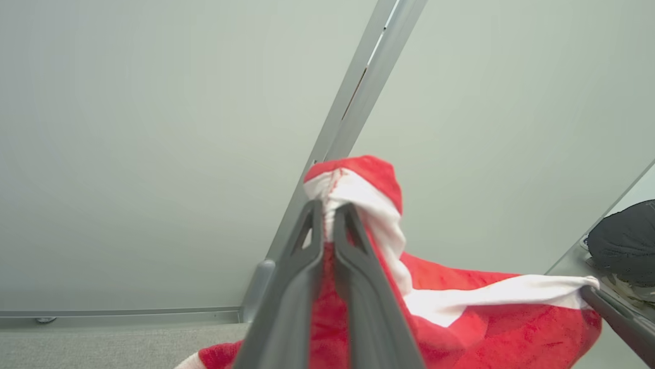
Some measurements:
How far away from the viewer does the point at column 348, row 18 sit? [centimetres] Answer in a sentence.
I'd say 46.9 cm.

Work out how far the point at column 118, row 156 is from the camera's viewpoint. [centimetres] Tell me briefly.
Depth: 46.1 cm.

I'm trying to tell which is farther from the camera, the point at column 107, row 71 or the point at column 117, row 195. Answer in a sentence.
The point at column 117, row 195 is further away.

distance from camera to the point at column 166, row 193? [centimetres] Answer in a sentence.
The depth is 52.3 cm.

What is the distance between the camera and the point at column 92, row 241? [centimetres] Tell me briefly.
Maybe 52.5 cm.

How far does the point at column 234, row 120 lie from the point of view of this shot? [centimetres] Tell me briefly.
Roughly 49.5 cm from the viewpoint.

